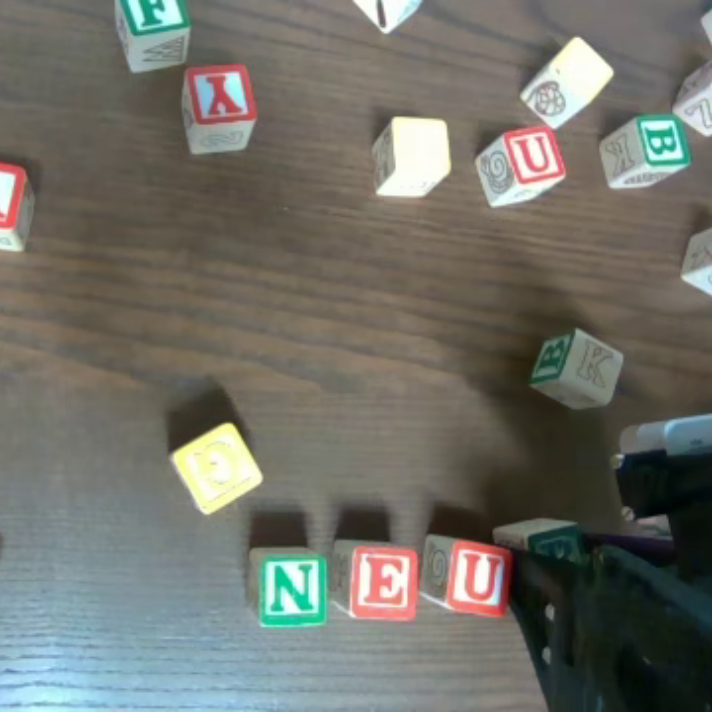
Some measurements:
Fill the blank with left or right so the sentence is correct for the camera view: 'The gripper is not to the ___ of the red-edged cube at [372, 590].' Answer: right
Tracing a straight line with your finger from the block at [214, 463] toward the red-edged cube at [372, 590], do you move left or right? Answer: right
